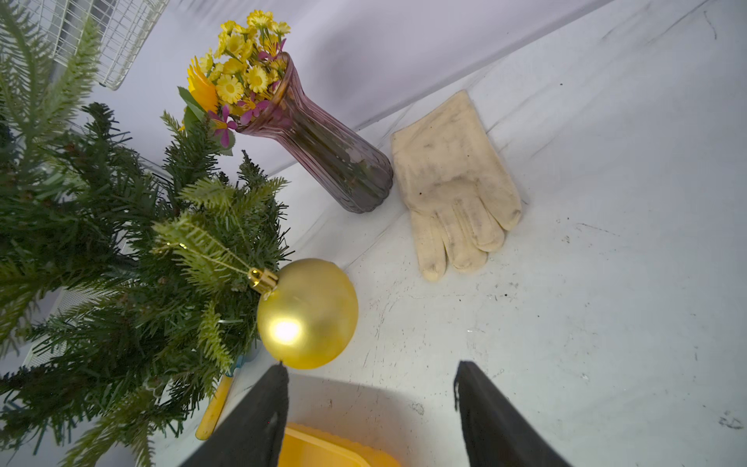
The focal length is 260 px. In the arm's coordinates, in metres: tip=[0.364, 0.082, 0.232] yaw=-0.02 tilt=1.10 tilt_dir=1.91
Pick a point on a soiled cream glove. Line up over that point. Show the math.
Soiled cream glove: at (460, 197)
Where the gripper would land: (500, 388)
Error right in the picture ≈ 0.001 m
Error up in the picture ≈ 0.196 m
Picture right, in the arm's axes = (cos(yaw), sin(yaw)) = (cos(-0.02), sin(-0.02)) = (1.000, -0.020)
Picture up, in the arm's axes = (-sin(yaw), cos(yaw)) = (0.020, 1.000)
Move = error right * picture right + error up * picture up = 0.001 * (1.000, -0.020) + 0.196 * (0.020, 1.000) = (0.005, 0.196) m
Target = tip + move = (0.364, 0.082) + (0.005, 0.196) = (0.369, 0.278) m
Distance to move = sqrt(0.005^2 + 0.196^2) = 0.196 m
Lined up before the move (within 0.02 m)? 0.196 >= 0.02, so no
